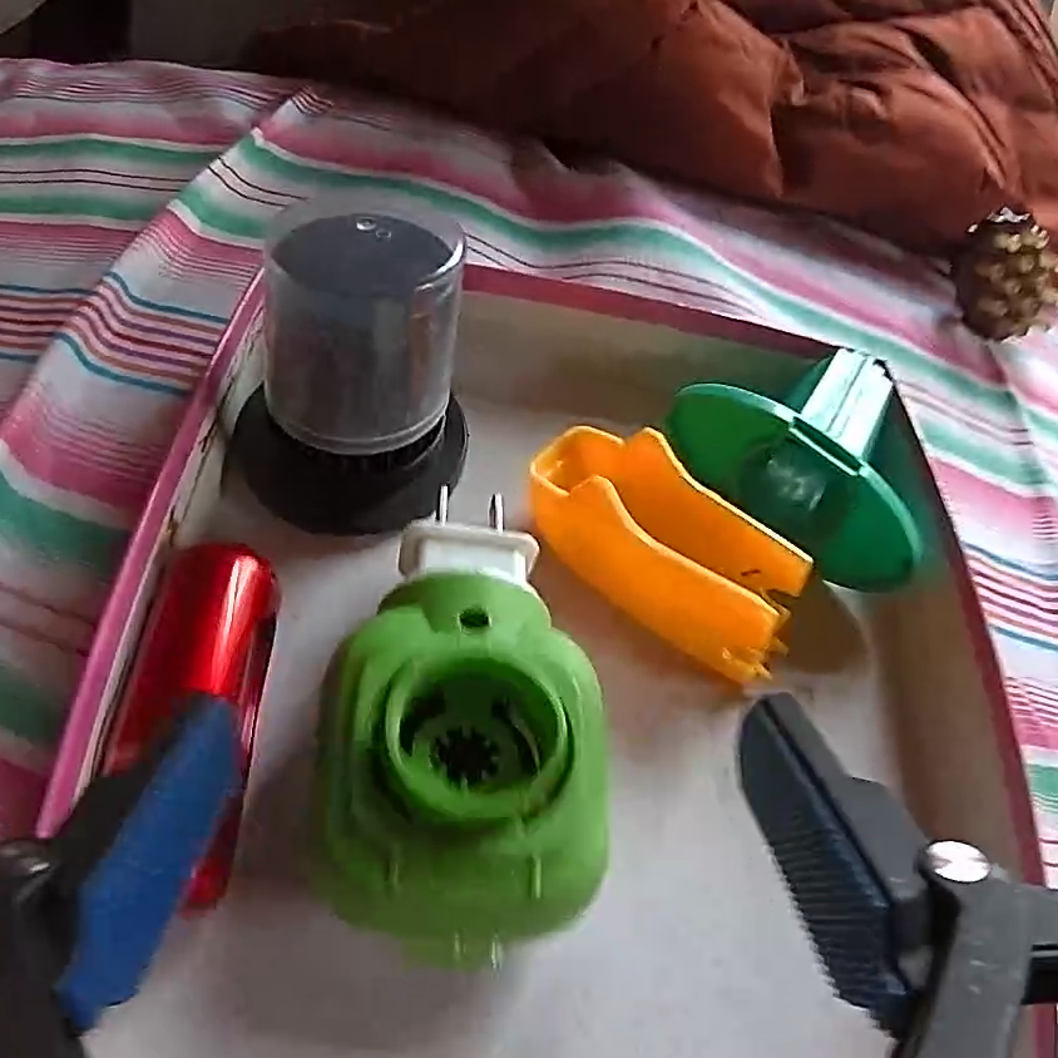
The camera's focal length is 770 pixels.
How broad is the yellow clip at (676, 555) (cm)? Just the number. 3.4
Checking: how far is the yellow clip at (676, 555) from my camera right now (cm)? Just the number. 15.6
